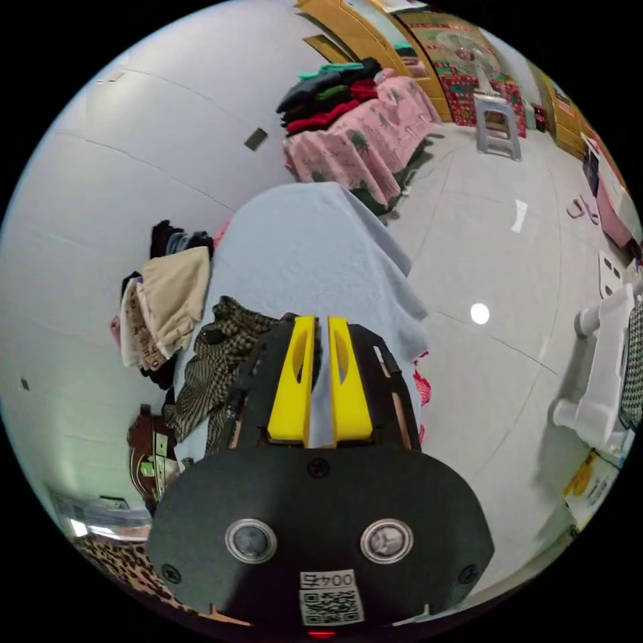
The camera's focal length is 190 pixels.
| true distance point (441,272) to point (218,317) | 1291 mm |
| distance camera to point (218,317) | 508 mm |
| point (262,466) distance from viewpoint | 45 mm |
